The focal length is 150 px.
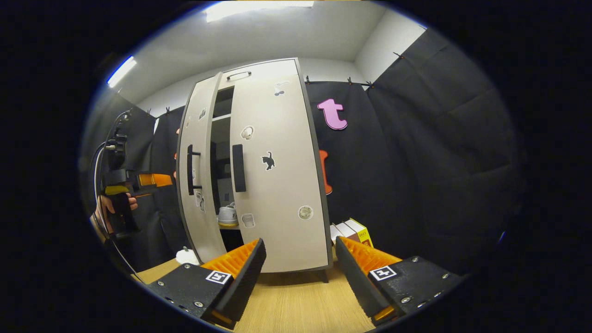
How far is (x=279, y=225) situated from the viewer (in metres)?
0.413

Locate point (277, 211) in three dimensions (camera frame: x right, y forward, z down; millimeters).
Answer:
(-56, 418, 137)

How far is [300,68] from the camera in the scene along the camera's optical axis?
0.502 meters

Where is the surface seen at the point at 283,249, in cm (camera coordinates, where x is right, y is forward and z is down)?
(-4.1, 40.4, 28.4)

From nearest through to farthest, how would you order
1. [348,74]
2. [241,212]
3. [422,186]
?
[241,212], [422,186], [348,74]

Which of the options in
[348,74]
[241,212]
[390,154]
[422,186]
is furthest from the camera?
[348,74]

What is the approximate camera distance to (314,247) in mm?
411

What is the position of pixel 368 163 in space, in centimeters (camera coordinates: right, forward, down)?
(47.1, 88.4, -5.3)

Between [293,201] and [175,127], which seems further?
[175,127]

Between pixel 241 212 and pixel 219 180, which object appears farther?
pixel 219 180

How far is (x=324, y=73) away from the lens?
1437 mm

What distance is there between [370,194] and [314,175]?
61.0 centimetres

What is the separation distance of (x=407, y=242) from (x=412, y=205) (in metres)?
0.304

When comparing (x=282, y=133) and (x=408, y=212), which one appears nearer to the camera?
(x=282, y=133)

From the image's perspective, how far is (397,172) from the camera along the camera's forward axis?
2.686ft

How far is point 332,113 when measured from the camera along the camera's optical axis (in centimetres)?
95.1

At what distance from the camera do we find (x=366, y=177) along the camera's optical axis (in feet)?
2.862

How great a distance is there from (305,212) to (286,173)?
0.145m

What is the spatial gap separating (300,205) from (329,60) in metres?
2.162

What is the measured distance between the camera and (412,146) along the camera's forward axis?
0.677 meters

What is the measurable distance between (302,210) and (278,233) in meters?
0.110

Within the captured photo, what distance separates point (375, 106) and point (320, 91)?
0.462 metres

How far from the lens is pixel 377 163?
34.48 inches
